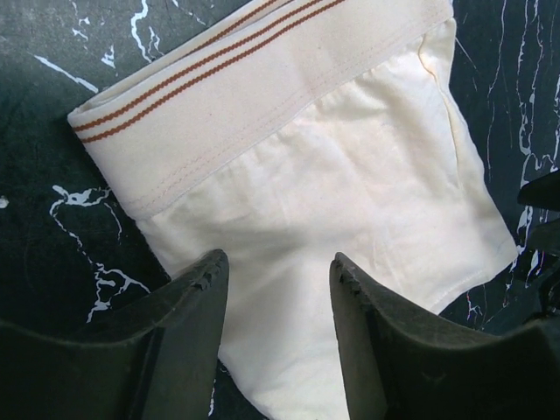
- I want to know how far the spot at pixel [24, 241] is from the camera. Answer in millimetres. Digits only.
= 112
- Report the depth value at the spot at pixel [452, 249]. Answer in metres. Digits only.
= 0.226
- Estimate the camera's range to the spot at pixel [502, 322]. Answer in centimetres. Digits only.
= 33.6
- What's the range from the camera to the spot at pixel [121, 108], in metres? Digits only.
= 0.113
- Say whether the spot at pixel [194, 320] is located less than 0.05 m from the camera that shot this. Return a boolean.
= false
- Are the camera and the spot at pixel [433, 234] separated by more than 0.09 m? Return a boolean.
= true
